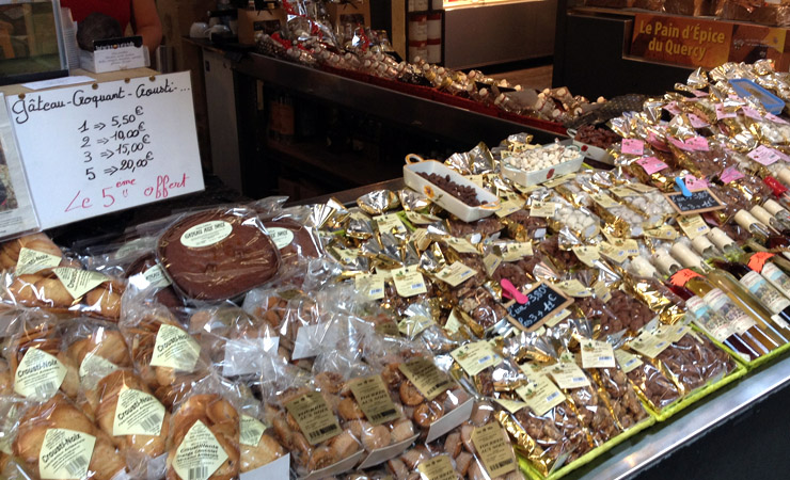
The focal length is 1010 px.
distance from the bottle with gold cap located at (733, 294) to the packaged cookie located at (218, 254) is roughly 1.01 m
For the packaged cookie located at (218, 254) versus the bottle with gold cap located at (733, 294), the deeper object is the bottle with gold cap.
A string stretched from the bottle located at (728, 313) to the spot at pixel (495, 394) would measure 0.55 m.
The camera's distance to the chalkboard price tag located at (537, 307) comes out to 1.80 m.
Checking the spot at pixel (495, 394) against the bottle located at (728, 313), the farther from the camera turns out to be the bottle located at (728, 313).
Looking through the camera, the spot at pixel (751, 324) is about 1.91 m away.
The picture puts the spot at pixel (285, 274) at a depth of 1.75 m.
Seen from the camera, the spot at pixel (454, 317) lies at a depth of 1.80 m.
